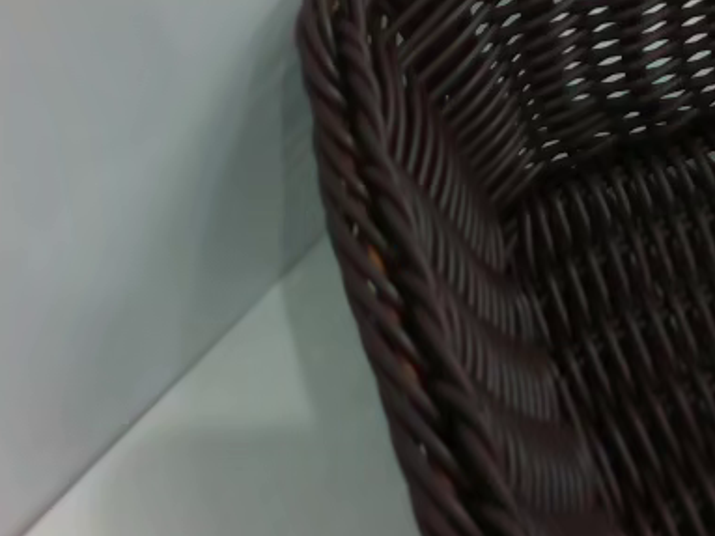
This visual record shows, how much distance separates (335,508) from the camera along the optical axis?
371mm

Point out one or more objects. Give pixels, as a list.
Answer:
- basket (462,327)

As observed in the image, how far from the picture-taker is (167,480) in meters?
0.366

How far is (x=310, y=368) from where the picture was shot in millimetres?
378

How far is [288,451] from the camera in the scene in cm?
37.2

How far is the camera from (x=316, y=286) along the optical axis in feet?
1.254

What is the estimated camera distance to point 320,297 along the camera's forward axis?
0.382m
